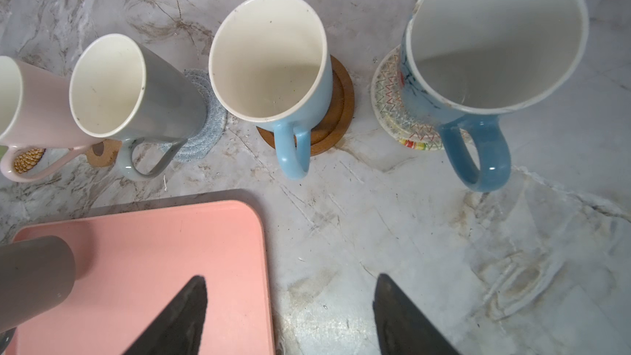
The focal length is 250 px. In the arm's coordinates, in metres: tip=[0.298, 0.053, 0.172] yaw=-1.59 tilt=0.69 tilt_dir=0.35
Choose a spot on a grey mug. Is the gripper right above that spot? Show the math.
Grey mug: pixel (9, 283)
Going straight down, the gripper lands at: (333, 229)
Offset right in the picture ≈ -0.285 m
Offset up in the picture ≈ -0.041 m
Picture right, in the arm's axes = (cos(yaw), sin(yaw)) = (cos(-1.59), sin(-1.59)) = (-0.019, -1.000)
Picture up, in the arm's axes = (-sin(yaw), cos(yaw)) = (1.000, -0.019)
Move = offset right × picture right + offset up × picture up = -0.285 × (-0.019, -1.000) + (-0.041) × (1.000, -0.019) = (-0.036, 0.286) m
New position = tip + move = (0.298, 0.053) + (-0.036, 0.286) = (0.262, 0.339) m
Length of the move = √((-0.036)² + 0.286²) = 0.288 m
Lined up (within 0.02 m)? 0.288 ≥ 0.02, so no
